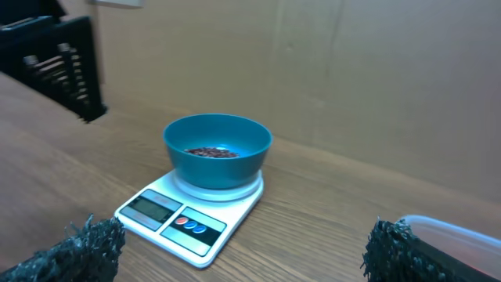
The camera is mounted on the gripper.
Along the approach direction, how far must the gripper still advance to reach the black rack at (63, 58)? Tell me briefly. -> Still 11.1 centimetres.
How far sideways must you move the gripper to be aligned with the bowl at (217, 160)? Answer in a sentence. -> My estimate is 4.1 centimetres left.
how far in front of the tool tip is the scale at (180, 227), along the approach
Tell me briefly. -> Estimated 17.6 centimetres.
Compute the x-y correction (end-effector frame, no approach) needed to point the gripper at the black rack at (63, 58). Answer in a sentence. -> Shift 13.0 centimetres left and 5.0 centimetres up.
if the hand moves 9 centimetres straight ahead, does it still fall short of the bowl at (217, 160)
Answer yes or no. -> yes
what sideways move puts the gripper in line with the scale at (180, 227)? Answer in a sentence. -> It comes to 8.8 centimetres left.
